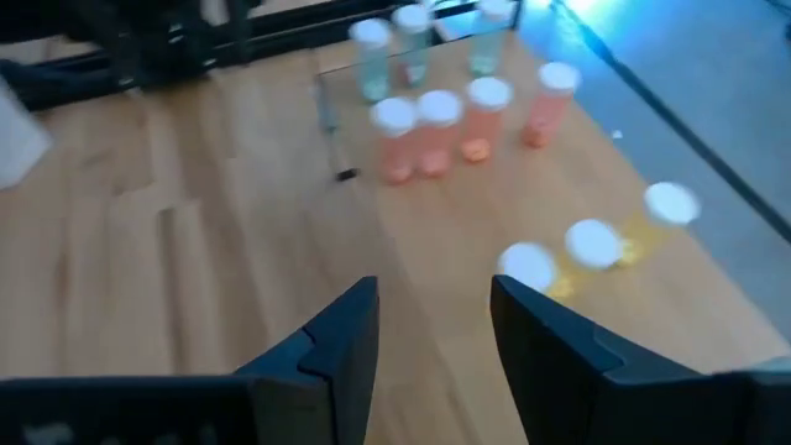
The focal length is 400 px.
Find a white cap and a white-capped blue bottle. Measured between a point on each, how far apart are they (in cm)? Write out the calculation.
White cap: at (595, 246), depth ≈ 19.9 cm
White-capped blue bottle: at (492, 20), depth ≈ 31.1 cm
Gap in the image plane ≈ 17.2 cm
Depth gap = 31.1 - 19.9 = 11.2 cm
Total distance = √(gap in the image plane² + depth gap²) = √(17.2² + 11.2²) = 20.5 cm
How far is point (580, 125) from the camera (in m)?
0.326
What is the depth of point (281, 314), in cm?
39.0
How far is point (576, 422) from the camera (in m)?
0.065
